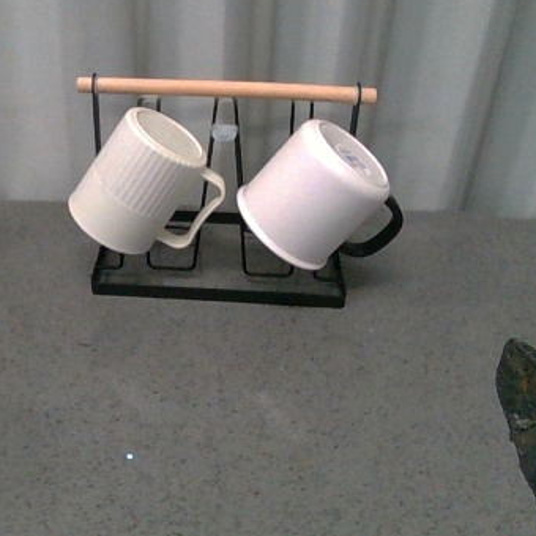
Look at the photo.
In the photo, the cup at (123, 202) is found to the left of the gripper.
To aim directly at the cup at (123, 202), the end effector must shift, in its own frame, down.
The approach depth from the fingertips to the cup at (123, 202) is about 35 centimeters.
